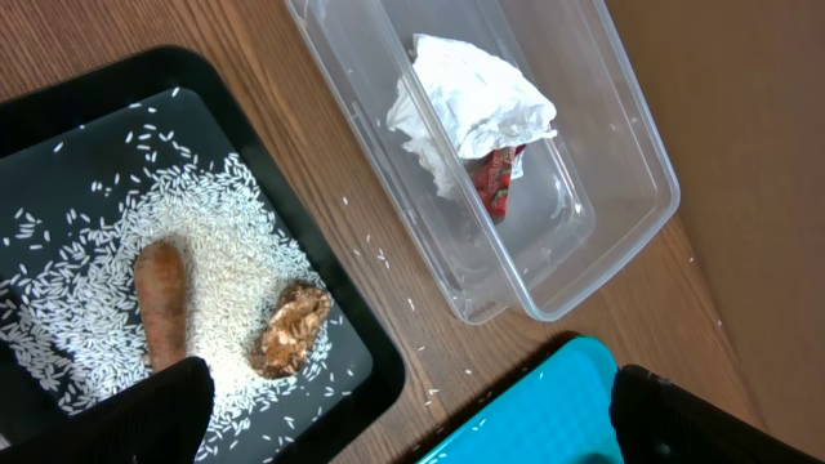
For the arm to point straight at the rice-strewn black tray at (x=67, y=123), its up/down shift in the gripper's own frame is 2.3 centimeters up.
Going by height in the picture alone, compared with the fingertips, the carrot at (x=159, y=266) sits higher.
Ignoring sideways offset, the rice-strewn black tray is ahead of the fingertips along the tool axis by 17.8 centimeters.
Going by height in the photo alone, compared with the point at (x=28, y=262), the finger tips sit lower.
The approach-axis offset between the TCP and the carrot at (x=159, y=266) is 14.0 centimeters.
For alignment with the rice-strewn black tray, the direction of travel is left.
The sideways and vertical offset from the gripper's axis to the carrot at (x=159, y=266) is 14.9 centimeters to the left and 5.3 centimeters down.
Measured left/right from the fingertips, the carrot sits 14.9 centimeters to the left.
